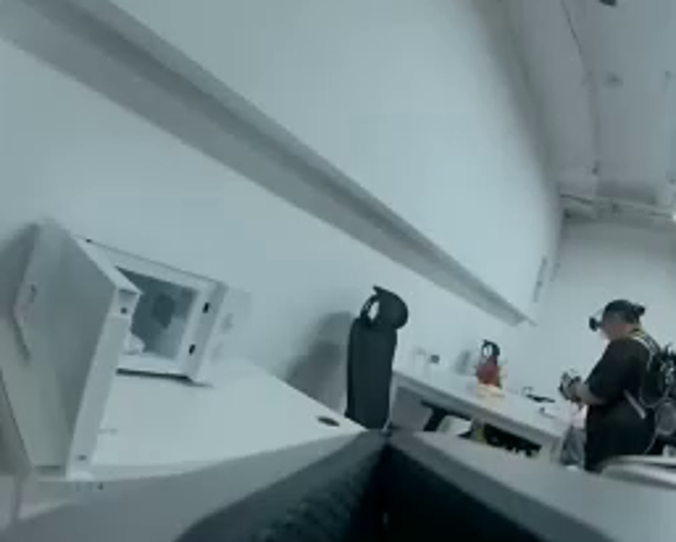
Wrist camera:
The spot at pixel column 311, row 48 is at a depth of 1.08 m.
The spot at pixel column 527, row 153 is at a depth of 2.78 m.
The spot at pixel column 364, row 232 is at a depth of 1.74 m.
